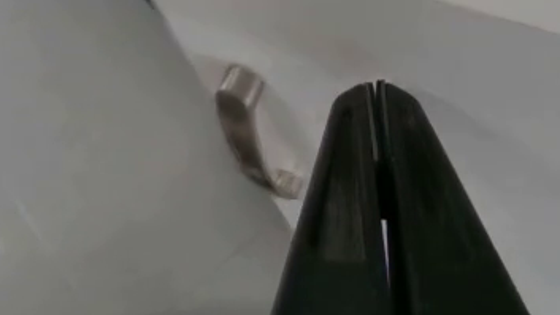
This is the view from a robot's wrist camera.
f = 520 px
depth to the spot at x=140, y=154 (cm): 108
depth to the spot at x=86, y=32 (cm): 121
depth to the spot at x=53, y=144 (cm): 113
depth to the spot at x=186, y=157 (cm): 106
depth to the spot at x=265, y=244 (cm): 96
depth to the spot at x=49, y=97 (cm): 117
